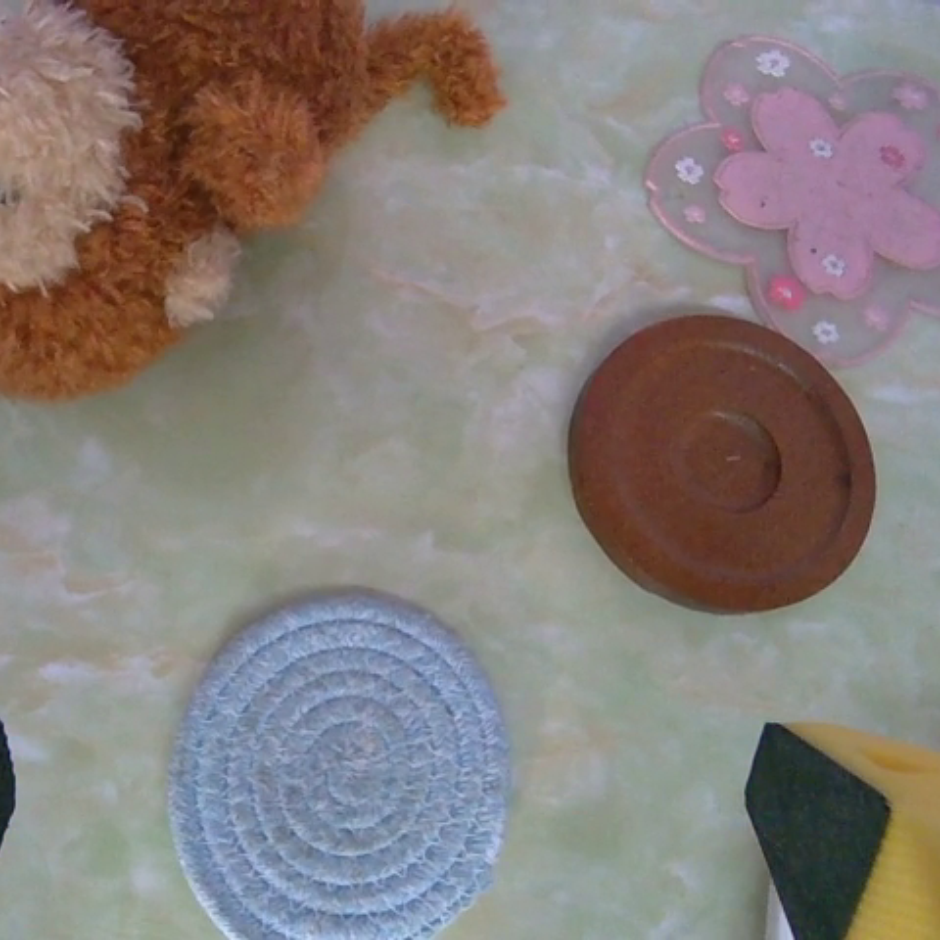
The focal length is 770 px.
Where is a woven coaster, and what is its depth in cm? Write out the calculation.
Position in the image: (339, 766)
Edge pixels: (169, 766), (508, 766)
Apparent size = 508 - 169 = 339 px
True size ~ 10.3 cm
Depth = focal length * true size / apparent size = 770 * 10.3 / 339 = 23.4 cm
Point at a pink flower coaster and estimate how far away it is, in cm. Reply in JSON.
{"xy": [829, 196], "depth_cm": 31.8}
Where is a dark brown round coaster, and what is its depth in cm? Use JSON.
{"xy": [721, 461], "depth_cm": 27.5}
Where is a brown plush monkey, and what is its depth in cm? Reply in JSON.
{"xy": [77, 177], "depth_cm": 19.5}
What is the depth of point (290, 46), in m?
0.221
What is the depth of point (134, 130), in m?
0.204
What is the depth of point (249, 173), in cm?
21.0
